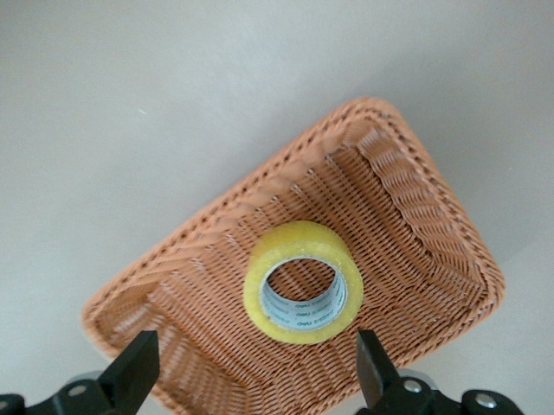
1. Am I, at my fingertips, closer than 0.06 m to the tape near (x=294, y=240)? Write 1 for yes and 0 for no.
0
